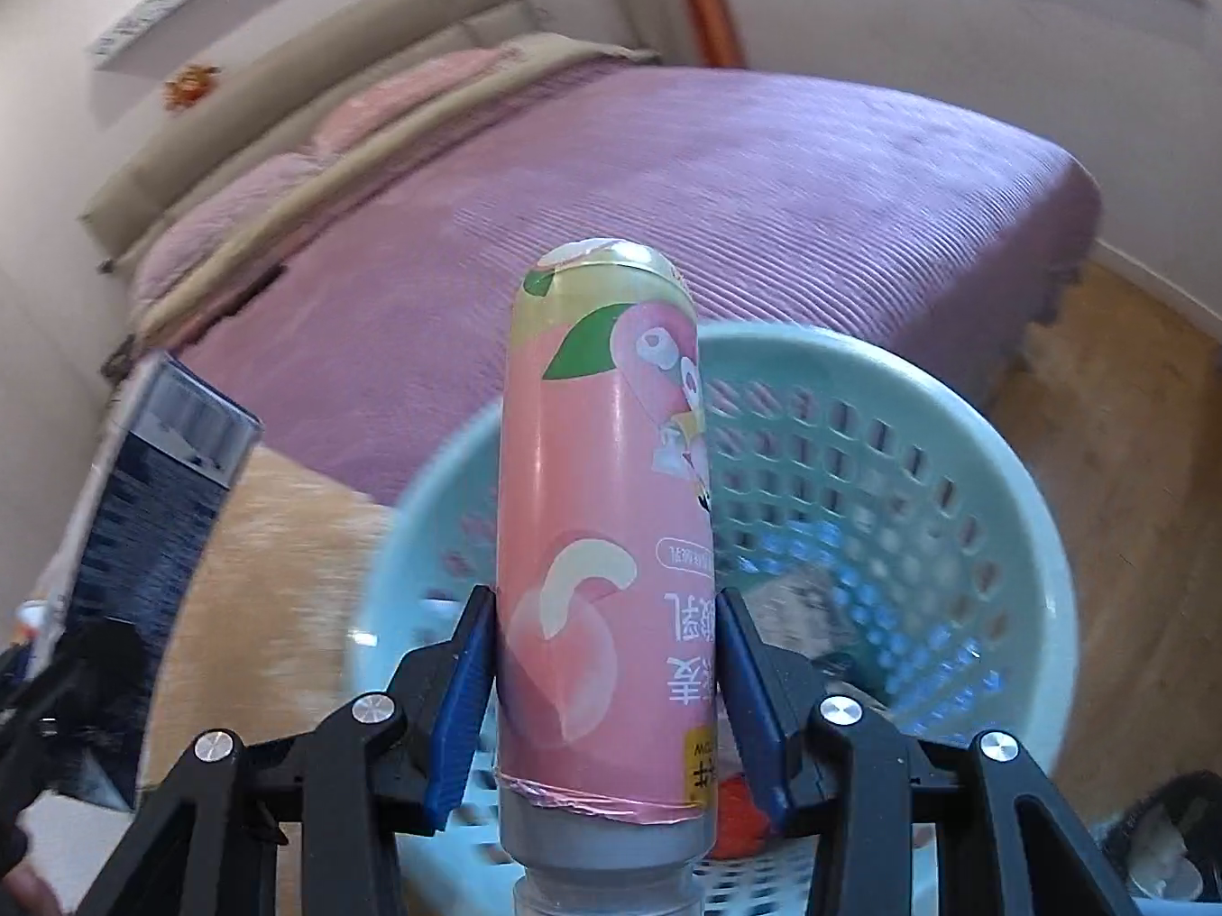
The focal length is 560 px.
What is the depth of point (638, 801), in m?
0.087
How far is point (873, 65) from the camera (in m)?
1.269
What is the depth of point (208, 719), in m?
0.173
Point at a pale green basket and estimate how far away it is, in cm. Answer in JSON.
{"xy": [998, 471], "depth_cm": 16.2}
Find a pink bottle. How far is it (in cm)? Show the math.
Position in the image: (602, 534)
Opposite edges: (496, 610), (713, 610)
Span in pixels = 713 - 496 = 217 px
Real span ~ 4.3 cm
Distance from the camera = focal length * real span / span in pixels = 560 * 4.3 / 217 = 11.1 cm
